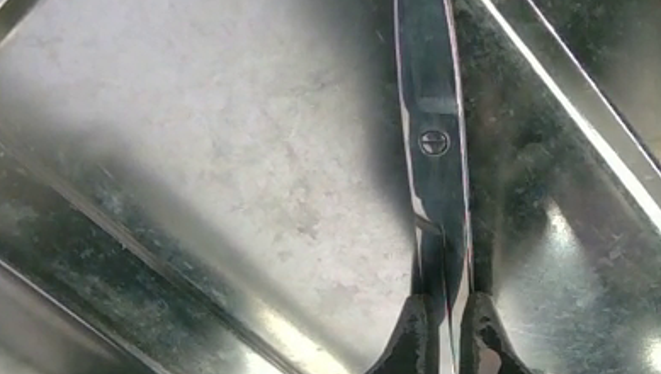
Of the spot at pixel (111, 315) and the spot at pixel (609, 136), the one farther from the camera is the spot at pixel (111, 315).
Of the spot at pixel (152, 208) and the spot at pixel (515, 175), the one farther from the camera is the spot at pixel (152, 208).
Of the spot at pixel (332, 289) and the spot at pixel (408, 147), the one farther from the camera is the spot at pixel (332, 289).
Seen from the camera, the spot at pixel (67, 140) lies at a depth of 149 mm.
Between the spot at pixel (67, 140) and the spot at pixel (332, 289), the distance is 58 mm.
